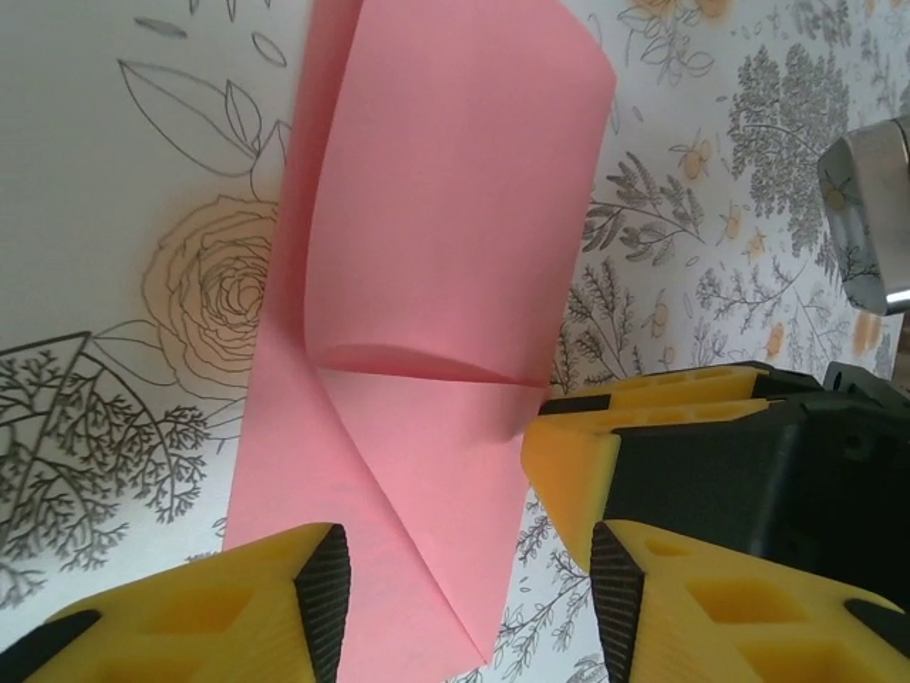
I need the approach-axis distance from the fingertips to the pink paper sheet located at (444, 205).
Around 7.2 centimeters to go.
The pink paper sheet located at (444, 205) — how much sideways and how much up or down to line up?
0.6 centimeters to the left and 4.2 centimeters up should do it.
